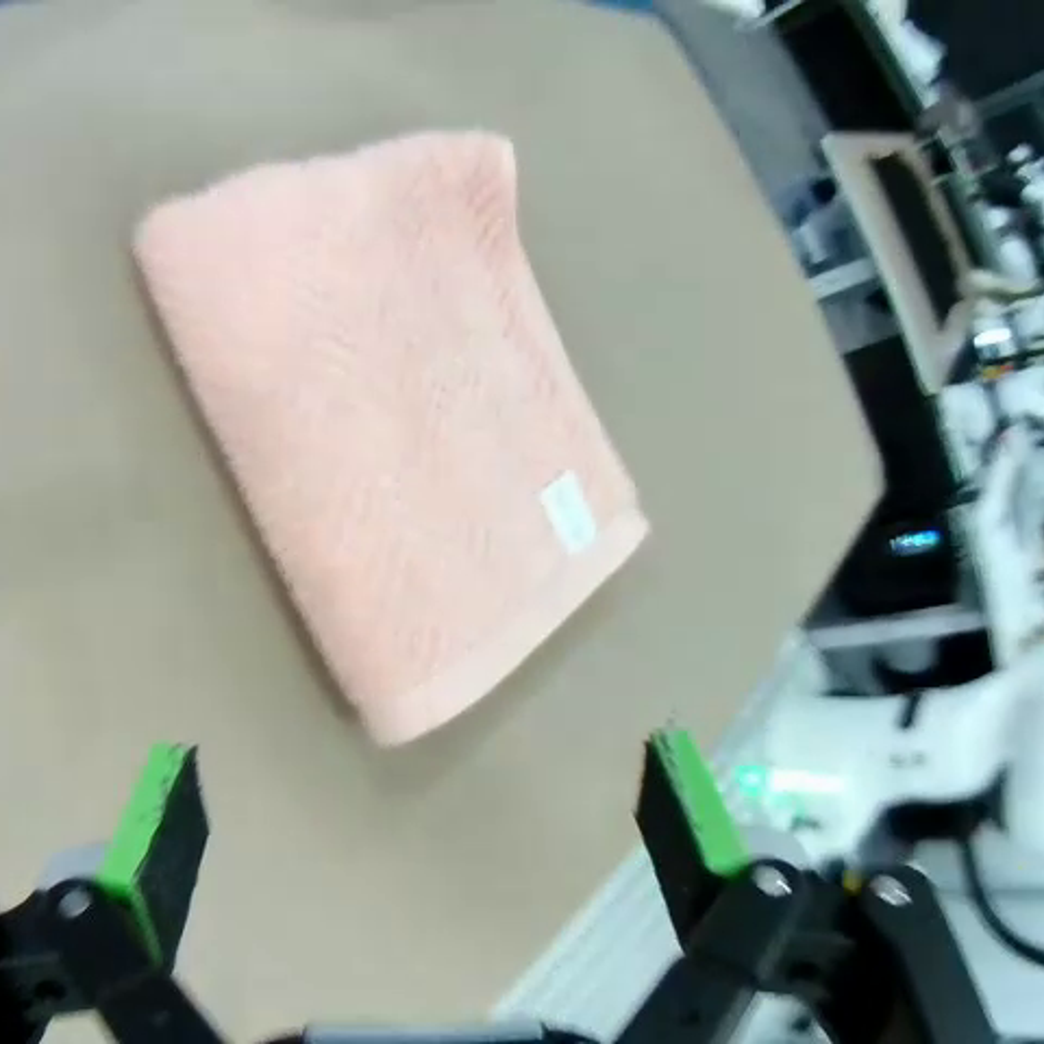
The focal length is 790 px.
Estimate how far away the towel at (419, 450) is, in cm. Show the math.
True span ~ 24.8 cm
Endpoints: (307, 161), (506, 674)
Apparent span = sqrt((506 - 307)**2 + (674 - 161)**2) = 550 px
Depth = focal length * true span / apparent span = 790 * 24.8 / 550 = 35.6 cm
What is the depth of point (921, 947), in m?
0.077
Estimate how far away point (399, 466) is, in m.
0.338
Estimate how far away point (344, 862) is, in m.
0.343
